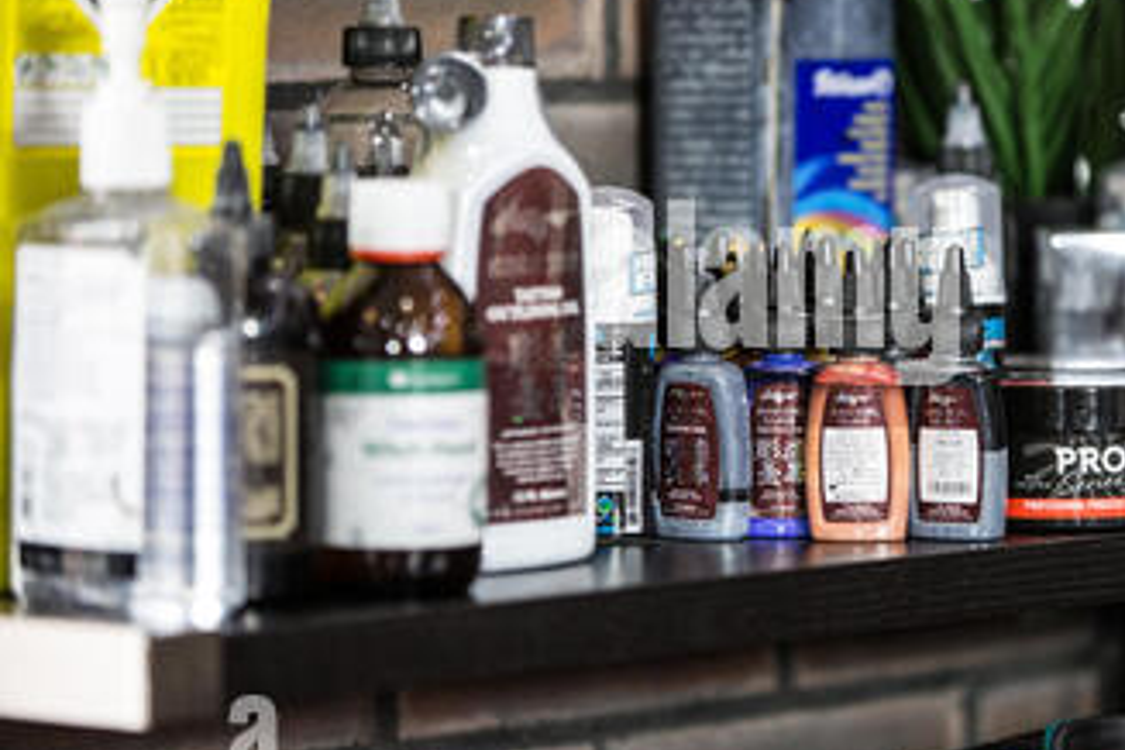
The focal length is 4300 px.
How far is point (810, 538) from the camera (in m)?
1.53
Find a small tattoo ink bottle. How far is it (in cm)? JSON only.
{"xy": [700, 438], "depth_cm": 151.8}
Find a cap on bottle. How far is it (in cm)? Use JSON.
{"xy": [125, 108], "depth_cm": 135.2}
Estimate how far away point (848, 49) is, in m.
1.75
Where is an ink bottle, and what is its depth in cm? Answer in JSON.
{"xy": [273, 407], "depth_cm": 134.9}
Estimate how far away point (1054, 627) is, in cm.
199.6
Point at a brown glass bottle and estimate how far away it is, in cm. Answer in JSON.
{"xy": [404, 404], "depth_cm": 135.2}
